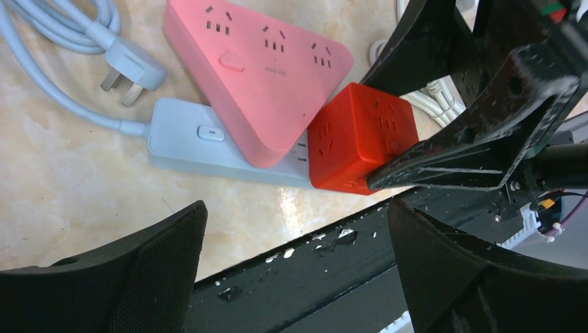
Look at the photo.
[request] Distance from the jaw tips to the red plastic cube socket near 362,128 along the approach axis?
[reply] ~2.3 in
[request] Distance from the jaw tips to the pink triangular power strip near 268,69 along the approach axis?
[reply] ~4.1 in
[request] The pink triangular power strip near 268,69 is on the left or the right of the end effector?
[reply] left
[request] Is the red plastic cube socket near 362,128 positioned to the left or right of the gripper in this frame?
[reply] right
